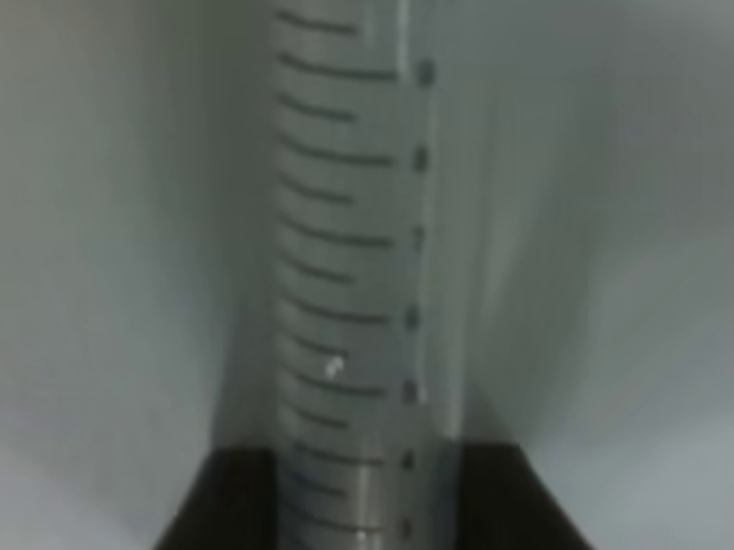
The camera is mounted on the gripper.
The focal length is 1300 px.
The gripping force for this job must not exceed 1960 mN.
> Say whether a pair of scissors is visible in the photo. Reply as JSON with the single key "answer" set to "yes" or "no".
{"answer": "no"}
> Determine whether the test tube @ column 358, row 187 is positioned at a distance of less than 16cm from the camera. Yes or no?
Yes.
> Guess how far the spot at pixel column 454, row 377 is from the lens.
11.4cm.
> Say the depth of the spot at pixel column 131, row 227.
10.9cm.
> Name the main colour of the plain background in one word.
Gray
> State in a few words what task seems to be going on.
Gripping a clear graduated tube
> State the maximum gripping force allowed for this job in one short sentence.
The maximum gripping force allowed is 1960 mN.
